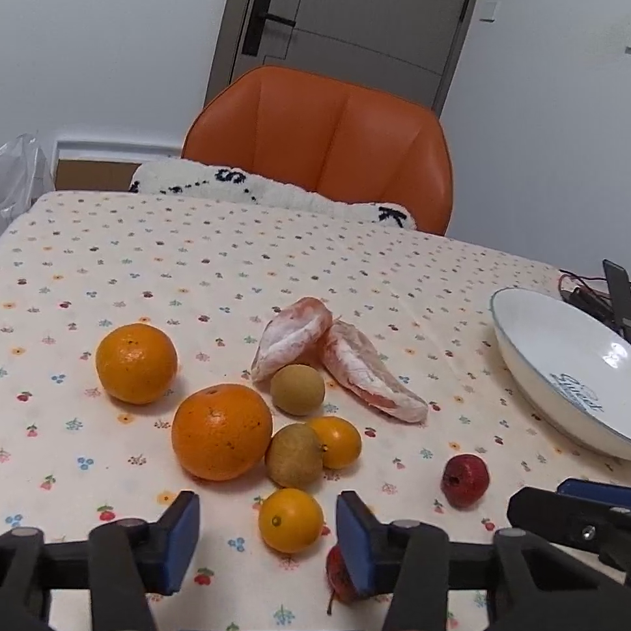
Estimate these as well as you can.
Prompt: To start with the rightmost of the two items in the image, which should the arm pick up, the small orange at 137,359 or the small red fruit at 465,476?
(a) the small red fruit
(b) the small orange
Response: (a)

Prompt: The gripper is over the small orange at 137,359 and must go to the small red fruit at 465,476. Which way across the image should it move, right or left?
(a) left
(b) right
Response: (b)

